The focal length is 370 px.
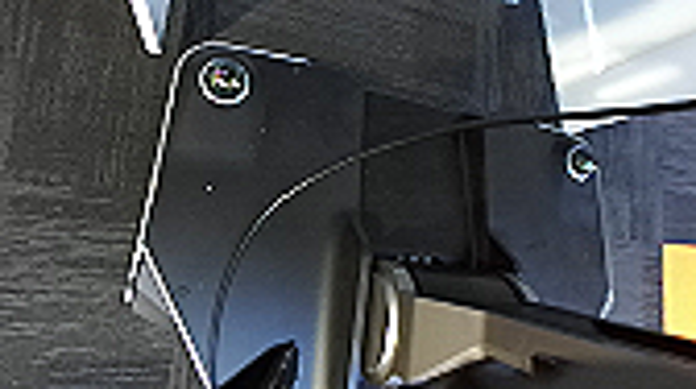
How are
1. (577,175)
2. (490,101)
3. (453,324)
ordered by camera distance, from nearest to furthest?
(453,324)
(577,175)
(490,101)

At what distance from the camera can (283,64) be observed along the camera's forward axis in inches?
17.76

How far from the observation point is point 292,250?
15.99 inches

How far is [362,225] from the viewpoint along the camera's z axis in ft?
1.54

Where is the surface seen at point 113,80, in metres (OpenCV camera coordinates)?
(-0.389, -0.211, 0.627)

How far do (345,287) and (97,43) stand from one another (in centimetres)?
59.4

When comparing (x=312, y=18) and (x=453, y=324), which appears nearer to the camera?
(x=453, y=324)

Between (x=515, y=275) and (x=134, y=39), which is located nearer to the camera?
(x=515, y=275)

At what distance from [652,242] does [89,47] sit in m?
1.40

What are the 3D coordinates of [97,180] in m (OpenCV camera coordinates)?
(-0.405, -0.041, 0.609)

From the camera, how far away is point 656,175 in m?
1.05

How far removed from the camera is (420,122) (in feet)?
1.84

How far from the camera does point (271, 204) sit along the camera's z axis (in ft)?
1.34

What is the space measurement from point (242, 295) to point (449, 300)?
20.7 centimetres

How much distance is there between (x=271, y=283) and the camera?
39.1cm

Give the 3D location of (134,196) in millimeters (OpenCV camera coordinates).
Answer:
(-351, -14, 625)

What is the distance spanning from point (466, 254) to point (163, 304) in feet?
1.25

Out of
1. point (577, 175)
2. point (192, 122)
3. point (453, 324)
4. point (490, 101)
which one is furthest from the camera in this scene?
point (490, 101)

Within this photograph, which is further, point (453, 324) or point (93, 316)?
point (93, 316)

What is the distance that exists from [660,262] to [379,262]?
3.494 ft

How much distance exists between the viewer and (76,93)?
60.9 centimetres

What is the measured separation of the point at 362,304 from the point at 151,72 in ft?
1.81

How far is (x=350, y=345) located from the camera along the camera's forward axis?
39.6cm
